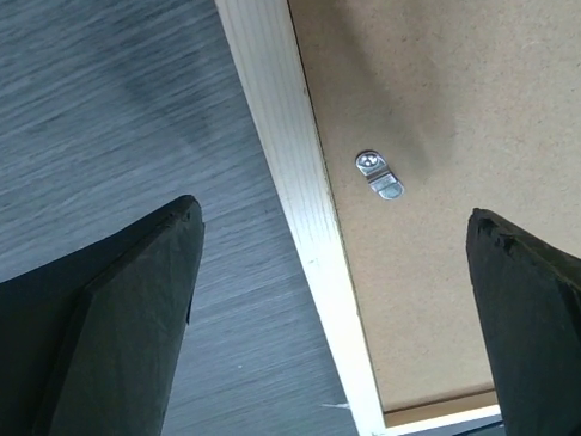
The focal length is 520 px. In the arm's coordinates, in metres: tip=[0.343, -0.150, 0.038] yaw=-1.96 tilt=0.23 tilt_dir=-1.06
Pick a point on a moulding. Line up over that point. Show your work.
Moulding: at (292, 126)
Going straight down, the gripper lands at: (327, 182)
Error right in the picture ~ -0.009 m
Error up in the picture ~ 0.023 m
Picture right, in the arm's axes = (cos(yaw), sin(yaw)) = (cos(-1.96), sin(-1.96)) = (-0.379, -0.925)
Picture up, in the arm's axes = (-sin(yaw), cos(yaw)) = (0.925, -0.379)
Move = error right * picture right + error up * picture up = -0.009 * (-0.379, -0.925) + 0.023 * (0.925, -0.379) = (0.025, 0.000) m
Goal = tip + move = (0.343, -0.150) + (0.025, 0.000) = (0.368, -0.150) m
Distance to move = sqrt(0.025**2 + 0.000**2) = 0.025 m
Lined up before moving (within 0.02 m)? 0.025 >= 0.02, so no
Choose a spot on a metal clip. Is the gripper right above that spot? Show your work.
Metal clip: at (381, 176)
Going straight down, the gripper lands at: (327, 182)
Error right in the picture ~ 0.020 m
Error up in the picture ~ -0.008 m
Picture right, in the arm's axes = (cos(yaw), sin(yaw)) = (cos(-1.96), sin(-1.96)) = (-0.379, -0.925)
Picture up, in the arm's axes = (-sin(yaw), cos(yaw)) = (0.925, -0.379)
Move = error right * picture right + error up * picture up = 0.020 * (-0.379, -0.925) + (-0.008) * (0.925, -0.379) = (-0.015, -0.015) m
Goal = tip + move = (0.343, -0.150) + (-0.015, -0.015) = (0.328, -0.165) m
Distance to move = sqrt((-0.015)**2 + (-0.015)**2) = 0.021 m
Lined up (within 0.02 m)? 0.021 >= 0.02, so no
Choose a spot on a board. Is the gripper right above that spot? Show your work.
Board: at (579, 42)
Going straight down, the gripper lands at: (327, 182)
Error right in the picture ~ 0.076 m
Error up in the picture ~ 0.039 m
Picture right, in the arm's axes = (cos(yaw), sin(yaw)) = (cos(-1.96), sin(-1.96)) = (-0.379, -0.925)
Picture up, in the arm's axes = (-sin(yaw), cos(yaw)) = (0.925, -0.379)
Move = error right * picture right + error up * picture up = 0.076 * (-0.379, -0.925) + 0.039 * (0.925, -0.379) = (0.007, -0.085) m
Goal = tip + move = (0.343, -0.150) + (0.007, -0.085) = (0.350, -0.235) m
Distance to move = sqrt(0.007**2 + (-0.085)**2) = 0.085 m
Lined up (within 0.02 m)? 0.085 >= 0.02, so no
